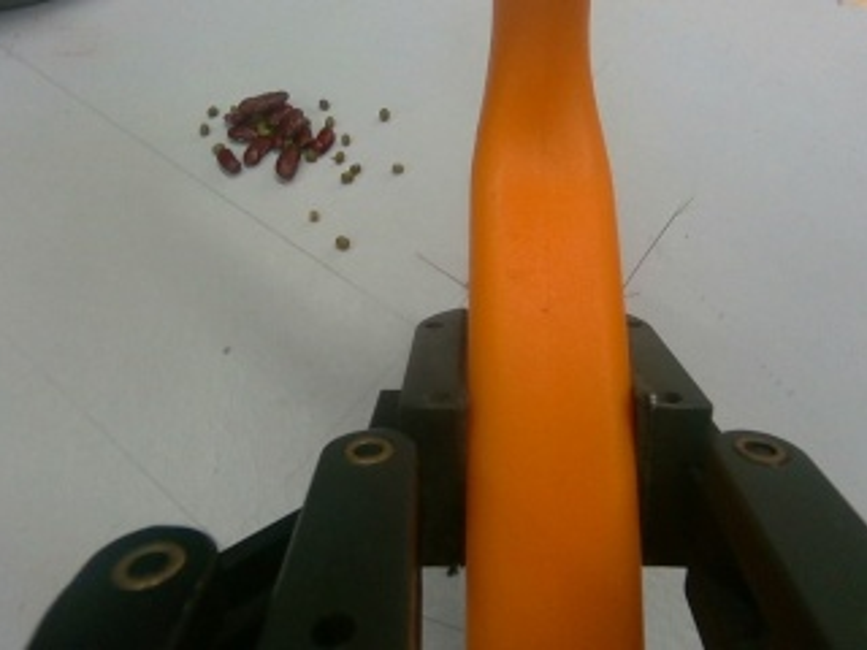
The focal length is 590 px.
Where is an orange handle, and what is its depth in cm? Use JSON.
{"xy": [554, 526], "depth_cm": 7.4}
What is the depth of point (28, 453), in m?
0.186
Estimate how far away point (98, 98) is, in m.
0.275
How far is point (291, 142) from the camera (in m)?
0.254
